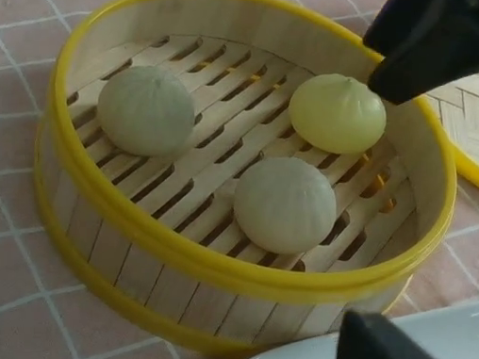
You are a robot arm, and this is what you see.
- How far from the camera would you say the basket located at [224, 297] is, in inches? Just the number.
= 15.0
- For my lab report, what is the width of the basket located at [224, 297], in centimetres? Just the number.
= 19.8
